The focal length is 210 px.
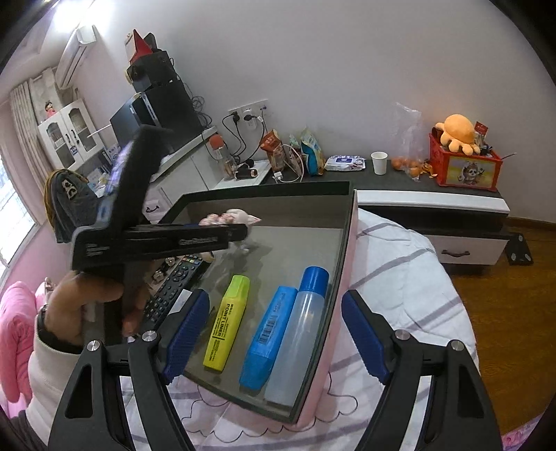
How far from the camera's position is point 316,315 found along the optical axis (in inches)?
6.47

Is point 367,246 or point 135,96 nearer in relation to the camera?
point 367,246

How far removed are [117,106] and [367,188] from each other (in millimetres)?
1937

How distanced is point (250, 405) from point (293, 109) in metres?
1.084

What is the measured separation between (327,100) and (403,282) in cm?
92.7

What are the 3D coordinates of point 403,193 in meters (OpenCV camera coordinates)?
(0.500, -0.173, 0.710)

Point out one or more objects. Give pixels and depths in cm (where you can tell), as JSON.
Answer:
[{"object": "yellow highlighter", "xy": [228, 321], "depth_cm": 19.1}, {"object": "dark-rimmed box", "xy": [342, 243]}]

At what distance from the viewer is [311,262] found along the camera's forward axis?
0.758 feet

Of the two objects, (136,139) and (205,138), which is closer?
(136,139)

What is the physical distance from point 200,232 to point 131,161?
0.071 metres

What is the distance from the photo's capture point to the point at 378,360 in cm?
6.6

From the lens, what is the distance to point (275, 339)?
0.543 feet

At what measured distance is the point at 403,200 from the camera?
2.244 feet

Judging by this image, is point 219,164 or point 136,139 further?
point 219,164

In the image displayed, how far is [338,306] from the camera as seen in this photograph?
151mm

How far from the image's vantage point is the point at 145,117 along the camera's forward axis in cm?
78.7

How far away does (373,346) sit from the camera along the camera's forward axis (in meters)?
0.072

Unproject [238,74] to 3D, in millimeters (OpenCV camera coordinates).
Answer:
(-180, -822, 834)
